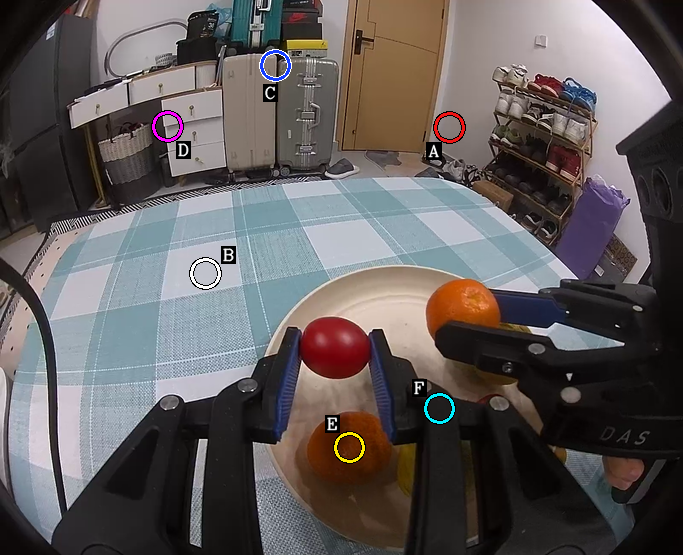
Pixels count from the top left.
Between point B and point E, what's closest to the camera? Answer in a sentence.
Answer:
In the depth comparison of point B and point E, the closer one is point E.
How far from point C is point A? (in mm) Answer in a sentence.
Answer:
The distance from point A to point C is 1784 mm.
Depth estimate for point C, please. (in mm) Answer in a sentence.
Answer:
The camera sees point C at a depth of 1174 mm.
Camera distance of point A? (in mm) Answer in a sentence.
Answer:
The distance between the lens and point A is 2150 mm.
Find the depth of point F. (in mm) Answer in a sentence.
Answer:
Looking through the camera, point F is about 64 mm away.
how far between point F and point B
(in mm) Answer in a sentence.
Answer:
The 3D distance between point F and point B comes to 243 mm.
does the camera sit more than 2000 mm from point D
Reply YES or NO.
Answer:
NO
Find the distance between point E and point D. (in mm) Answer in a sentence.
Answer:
Taking depth into account, point E and point D are 1765 mm apart.
